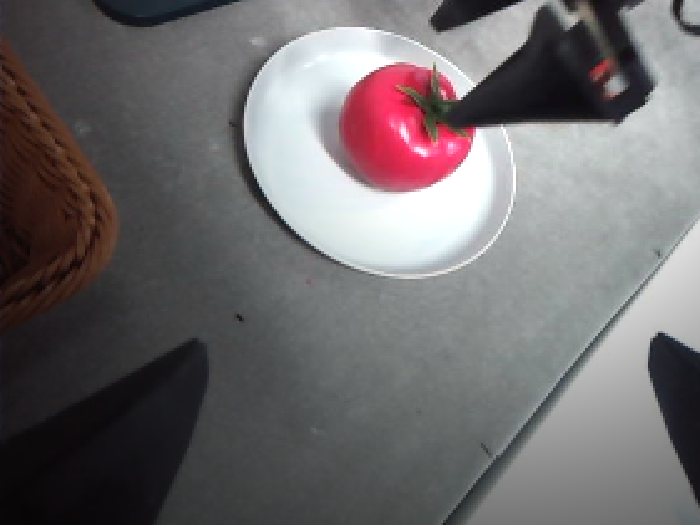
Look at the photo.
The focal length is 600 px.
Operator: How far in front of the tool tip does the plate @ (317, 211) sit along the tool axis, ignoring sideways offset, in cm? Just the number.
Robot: 23.9
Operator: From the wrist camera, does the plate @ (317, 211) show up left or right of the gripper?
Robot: left
